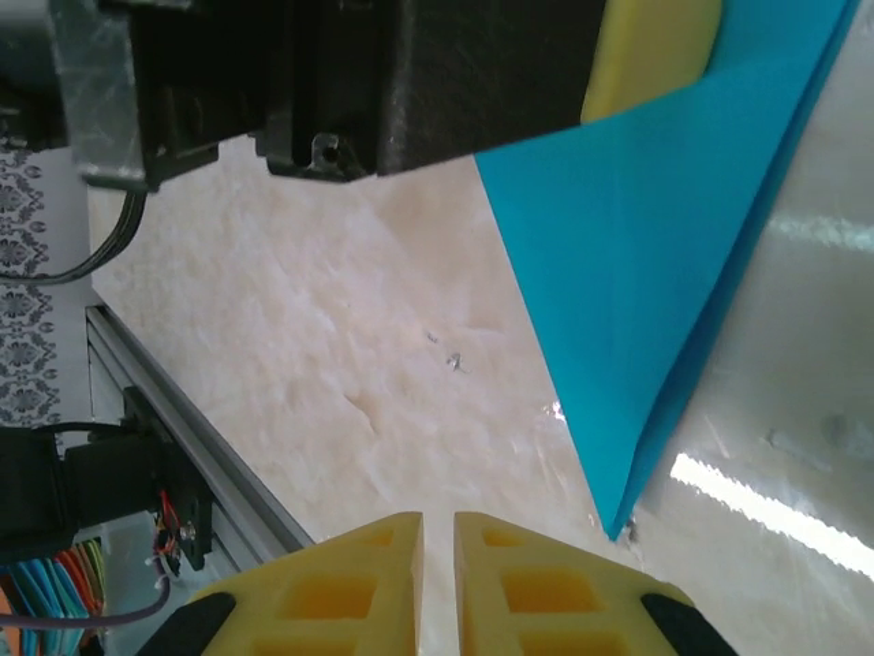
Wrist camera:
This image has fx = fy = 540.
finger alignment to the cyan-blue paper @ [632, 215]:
Right by 1.8 inches / up by 1.7 inches
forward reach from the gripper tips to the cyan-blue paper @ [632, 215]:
2.1 inches
